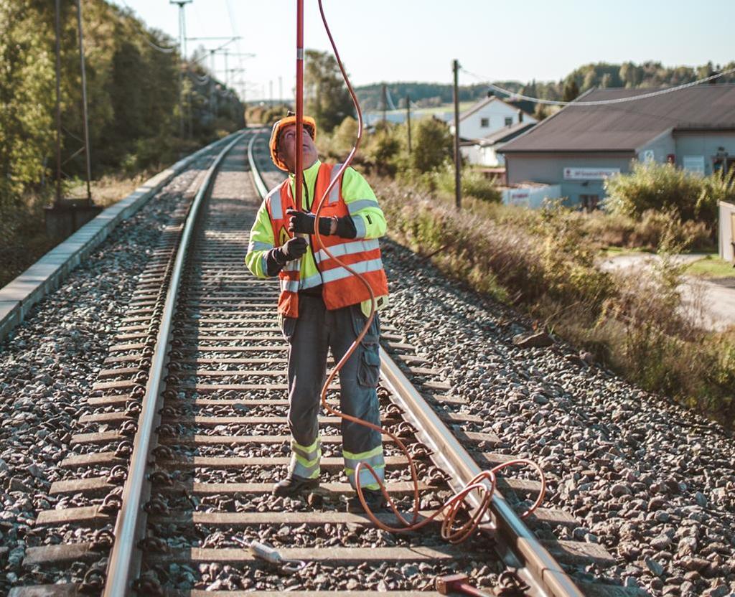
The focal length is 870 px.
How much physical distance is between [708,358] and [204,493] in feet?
21.9

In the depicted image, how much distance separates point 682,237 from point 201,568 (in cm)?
2780

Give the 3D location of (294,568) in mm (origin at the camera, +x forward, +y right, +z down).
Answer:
(3836, -321, 1192)

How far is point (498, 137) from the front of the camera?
7462 cm

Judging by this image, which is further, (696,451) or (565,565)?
(696,451)

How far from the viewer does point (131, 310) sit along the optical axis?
8844 millimetres

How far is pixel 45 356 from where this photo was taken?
23.1 feet

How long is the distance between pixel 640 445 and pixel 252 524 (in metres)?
2.79

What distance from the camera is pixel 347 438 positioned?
462 centimetres

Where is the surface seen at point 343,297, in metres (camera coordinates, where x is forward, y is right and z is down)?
(4.45, -0.12, -0.01)

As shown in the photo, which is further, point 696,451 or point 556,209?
point 556,209

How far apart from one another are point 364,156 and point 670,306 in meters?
31.5

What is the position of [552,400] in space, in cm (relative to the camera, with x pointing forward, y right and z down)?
(625, 133, 74)

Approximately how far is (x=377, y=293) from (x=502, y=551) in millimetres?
1417

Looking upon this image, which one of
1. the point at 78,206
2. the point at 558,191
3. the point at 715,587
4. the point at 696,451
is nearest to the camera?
the point at 715,587

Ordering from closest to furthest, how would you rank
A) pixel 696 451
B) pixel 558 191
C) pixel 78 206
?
pixel 696 451 < pixel 78 206 < pixel 558 191

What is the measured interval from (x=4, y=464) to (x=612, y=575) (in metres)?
3.27

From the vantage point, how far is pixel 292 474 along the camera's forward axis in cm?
464

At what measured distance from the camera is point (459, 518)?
4.35 m

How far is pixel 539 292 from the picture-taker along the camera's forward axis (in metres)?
12.2

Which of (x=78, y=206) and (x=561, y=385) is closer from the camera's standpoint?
(x=561, y=385)

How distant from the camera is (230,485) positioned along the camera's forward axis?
4.70m

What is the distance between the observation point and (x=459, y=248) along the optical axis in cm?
1323
